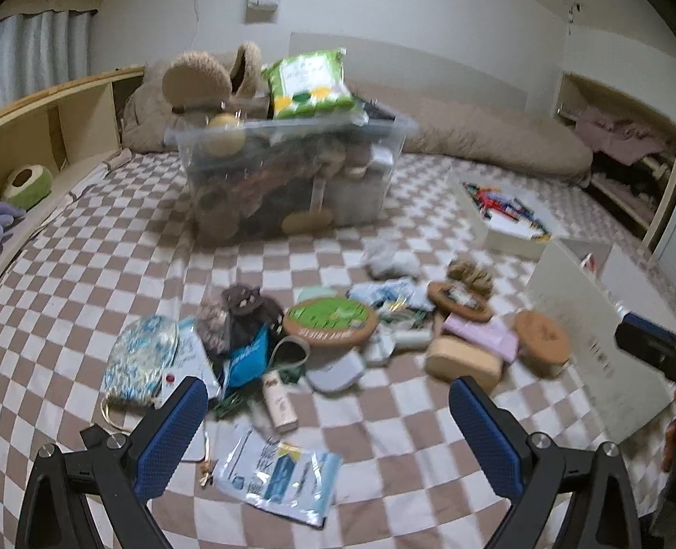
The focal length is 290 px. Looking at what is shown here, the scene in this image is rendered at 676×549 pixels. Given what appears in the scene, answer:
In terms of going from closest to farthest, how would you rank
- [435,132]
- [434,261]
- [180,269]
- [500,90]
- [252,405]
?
1. [252,405]
2. [180,269]
3. [434,261]
4. [435,132]
5. [500,90]

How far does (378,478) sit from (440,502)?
2.42 inches

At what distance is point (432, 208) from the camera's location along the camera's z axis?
0.602 metres

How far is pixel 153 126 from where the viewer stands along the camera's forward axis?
0.672 m

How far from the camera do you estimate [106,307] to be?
29.2 cm

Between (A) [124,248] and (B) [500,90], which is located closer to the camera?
(A) [124,248]

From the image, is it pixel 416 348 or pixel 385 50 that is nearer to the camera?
pixel 416 348

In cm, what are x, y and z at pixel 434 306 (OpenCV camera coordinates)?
(12.0, 3.8, 34.7)

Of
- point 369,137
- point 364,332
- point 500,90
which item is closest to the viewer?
point 364,332

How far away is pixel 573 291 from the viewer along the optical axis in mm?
313

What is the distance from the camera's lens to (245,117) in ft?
1.096

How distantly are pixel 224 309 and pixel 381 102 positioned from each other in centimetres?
91.4

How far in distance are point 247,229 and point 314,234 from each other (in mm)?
111

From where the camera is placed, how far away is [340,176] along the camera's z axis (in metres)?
0.442

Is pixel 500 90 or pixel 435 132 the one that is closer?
pixel 435 132

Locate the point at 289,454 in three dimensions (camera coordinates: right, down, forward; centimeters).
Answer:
(-4.0, 15.0, 20.9)

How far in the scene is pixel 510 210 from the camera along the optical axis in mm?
650

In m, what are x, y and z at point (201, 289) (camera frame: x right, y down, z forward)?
(-0.180, 0.018, 0.355)

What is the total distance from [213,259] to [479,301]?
386 millimetres

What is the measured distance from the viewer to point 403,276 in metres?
0.395

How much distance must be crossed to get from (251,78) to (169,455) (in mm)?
413

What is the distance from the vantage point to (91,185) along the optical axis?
1.705ft

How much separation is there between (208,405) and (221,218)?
0.284 m
